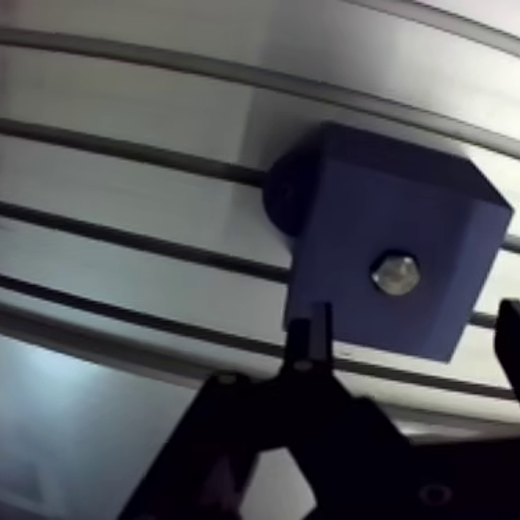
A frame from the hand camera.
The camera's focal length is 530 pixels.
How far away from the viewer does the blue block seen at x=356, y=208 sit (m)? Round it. Around 0.19 metres.
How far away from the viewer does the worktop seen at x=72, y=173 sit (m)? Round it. Around 0.26 metres.
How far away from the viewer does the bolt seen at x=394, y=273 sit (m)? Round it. Around 0.20 metres.
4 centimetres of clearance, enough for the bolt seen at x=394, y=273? yes
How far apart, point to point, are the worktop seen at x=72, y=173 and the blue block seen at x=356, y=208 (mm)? approx 163 millimetres
